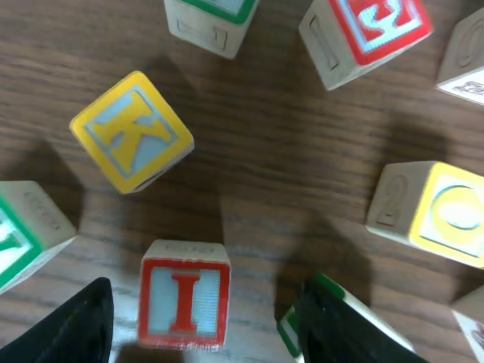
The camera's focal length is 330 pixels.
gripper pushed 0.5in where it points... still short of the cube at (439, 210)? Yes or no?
Yes
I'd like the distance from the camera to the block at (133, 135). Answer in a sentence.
From where the picture was taken, the block at (133, 135) is about 4.2in away.
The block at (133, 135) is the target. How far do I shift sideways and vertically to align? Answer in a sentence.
Aiming the tool tip at the block at (133, 135) without moving forward requires 0.8in to the left and 1.5in up.
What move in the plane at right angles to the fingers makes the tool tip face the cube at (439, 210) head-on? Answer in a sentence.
You point straight at the cube at (439, 210) after moving 3.2in to the right and 0.6in up.
